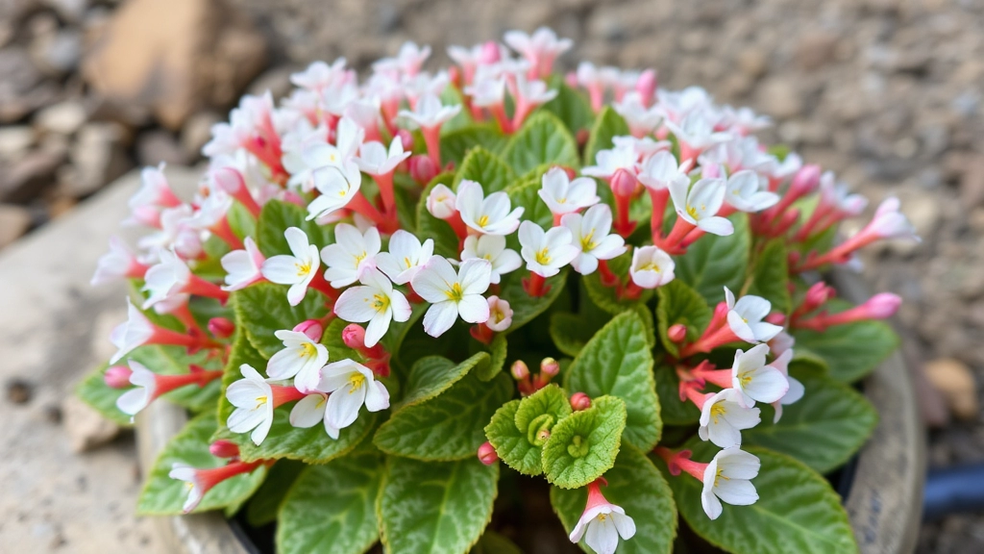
How much farther the surface at <21, 320> is than the white flower at <453, 292> from the camera: 19.7 cm.
The vector from the surface at <332, 100> to the white flower at <453, 292> has a length of 10.6 cm.
Looking through the camera, the green leaf at <445, 421> is about 31.8 cm away.
The estimated depth of the dark plant pot from the camera is 35.3 cm.
